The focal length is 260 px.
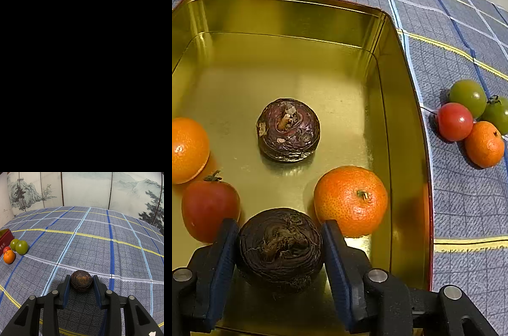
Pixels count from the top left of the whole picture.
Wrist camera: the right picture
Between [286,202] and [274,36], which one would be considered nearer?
[286,202]

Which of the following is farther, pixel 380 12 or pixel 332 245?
pixel 380 12

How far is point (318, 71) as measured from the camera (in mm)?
205

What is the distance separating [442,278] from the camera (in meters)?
0.154

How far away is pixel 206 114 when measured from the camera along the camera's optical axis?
164 mm

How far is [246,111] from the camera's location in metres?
0.172

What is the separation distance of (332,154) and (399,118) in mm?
51

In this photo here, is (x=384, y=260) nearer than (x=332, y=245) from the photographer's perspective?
No

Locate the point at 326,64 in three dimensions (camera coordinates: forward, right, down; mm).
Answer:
(210, -9, -88)

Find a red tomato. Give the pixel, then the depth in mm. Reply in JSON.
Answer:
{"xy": [210, 206], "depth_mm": 113}

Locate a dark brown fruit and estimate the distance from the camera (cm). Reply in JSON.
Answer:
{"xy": [281, 248], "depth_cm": 9.4}

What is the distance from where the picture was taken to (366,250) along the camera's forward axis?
0.496 feet

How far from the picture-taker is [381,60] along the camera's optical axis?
0.691 ft

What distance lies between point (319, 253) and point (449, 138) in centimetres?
14.6

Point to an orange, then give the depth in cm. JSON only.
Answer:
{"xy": [350, 201], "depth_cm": 12.7}

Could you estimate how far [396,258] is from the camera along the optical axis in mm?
142

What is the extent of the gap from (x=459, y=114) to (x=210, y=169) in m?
0.184

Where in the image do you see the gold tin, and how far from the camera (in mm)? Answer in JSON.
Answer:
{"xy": [277, 16], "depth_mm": 193}

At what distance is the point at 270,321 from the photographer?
12.1 centimetres

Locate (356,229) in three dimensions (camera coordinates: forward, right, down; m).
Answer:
(0.129, 0.009, 0.031)

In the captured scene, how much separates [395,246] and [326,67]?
0.492 ft
